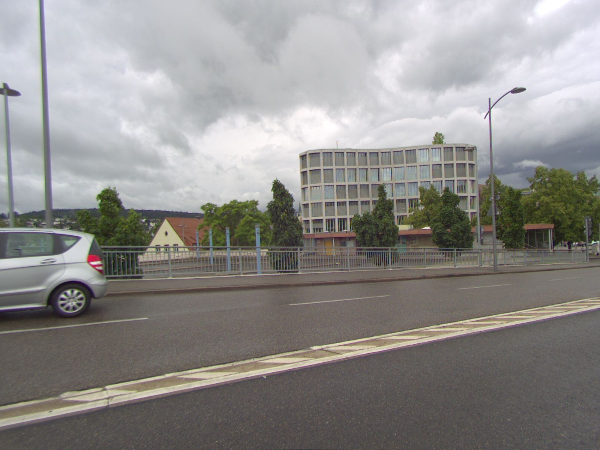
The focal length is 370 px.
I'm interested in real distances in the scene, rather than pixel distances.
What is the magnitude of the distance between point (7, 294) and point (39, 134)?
14.6 ft

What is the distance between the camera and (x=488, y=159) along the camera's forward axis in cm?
1889

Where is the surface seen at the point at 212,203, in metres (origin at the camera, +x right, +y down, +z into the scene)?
(-13.48, -3.18, 57.52)

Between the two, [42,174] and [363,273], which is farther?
[363,273]

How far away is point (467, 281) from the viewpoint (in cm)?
1274

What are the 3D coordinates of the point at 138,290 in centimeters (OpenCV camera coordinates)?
(-318, 125, 731)

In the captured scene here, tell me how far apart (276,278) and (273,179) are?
16.2ft

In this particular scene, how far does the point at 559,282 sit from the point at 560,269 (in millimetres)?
8077

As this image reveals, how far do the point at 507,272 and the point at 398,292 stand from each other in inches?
378

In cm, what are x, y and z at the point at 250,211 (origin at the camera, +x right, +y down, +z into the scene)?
(-756, -203, 5694)

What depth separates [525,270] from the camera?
1822 cm

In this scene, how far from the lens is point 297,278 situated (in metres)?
12.3

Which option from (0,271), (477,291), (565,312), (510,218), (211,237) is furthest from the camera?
(211,237)

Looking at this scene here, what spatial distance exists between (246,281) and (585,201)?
5788 centimetres

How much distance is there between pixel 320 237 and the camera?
52.3 metres

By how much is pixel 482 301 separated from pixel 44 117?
36.7 ft

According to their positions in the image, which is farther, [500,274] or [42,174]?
[500,274]

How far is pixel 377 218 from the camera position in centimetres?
1837

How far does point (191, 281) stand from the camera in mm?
10821

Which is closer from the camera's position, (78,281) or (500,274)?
(78,281)

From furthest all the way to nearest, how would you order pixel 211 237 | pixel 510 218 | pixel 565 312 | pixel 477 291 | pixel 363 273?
pixel 211 237, pixel 510 218, pixel 363 273, pixel 477 291, pixel 565 312

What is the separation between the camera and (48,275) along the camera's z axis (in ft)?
21.6

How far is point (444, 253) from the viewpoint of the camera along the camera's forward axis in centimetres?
2173
